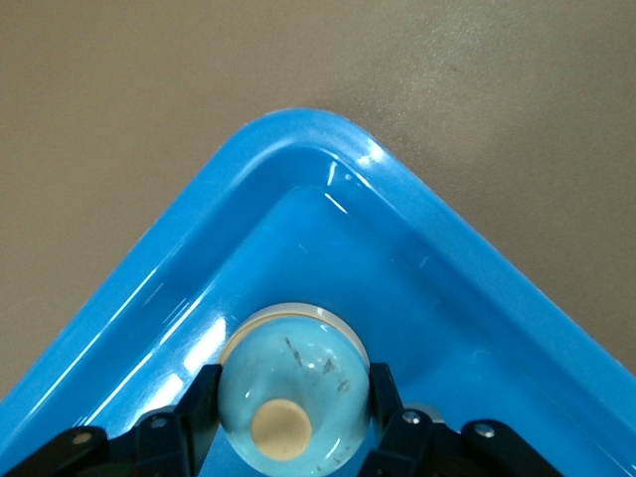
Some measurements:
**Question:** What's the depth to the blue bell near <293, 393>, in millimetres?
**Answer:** 126

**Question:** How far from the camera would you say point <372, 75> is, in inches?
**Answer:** 6.5

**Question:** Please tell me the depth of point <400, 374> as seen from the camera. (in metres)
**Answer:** 0.167

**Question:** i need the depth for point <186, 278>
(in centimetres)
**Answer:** 15.3

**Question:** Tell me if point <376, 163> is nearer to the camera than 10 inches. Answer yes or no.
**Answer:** yes

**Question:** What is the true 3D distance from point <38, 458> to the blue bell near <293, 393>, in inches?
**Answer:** 2.7

